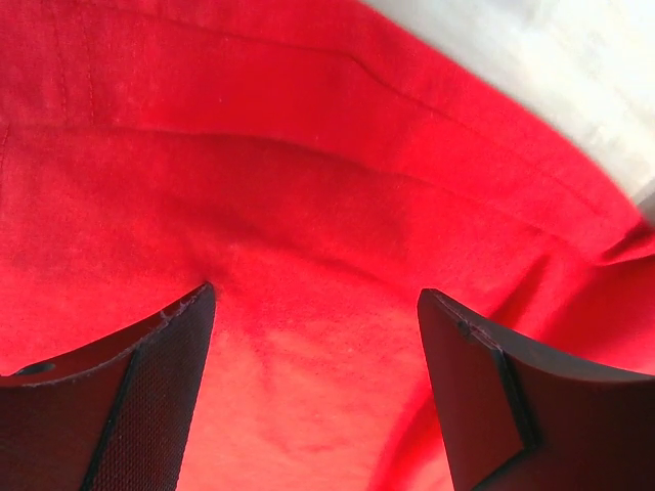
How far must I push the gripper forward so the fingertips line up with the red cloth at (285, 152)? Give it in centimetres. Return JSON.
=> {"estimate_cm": 2.6}
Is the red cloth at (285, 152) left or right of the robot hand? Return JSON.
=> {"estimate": "left"}
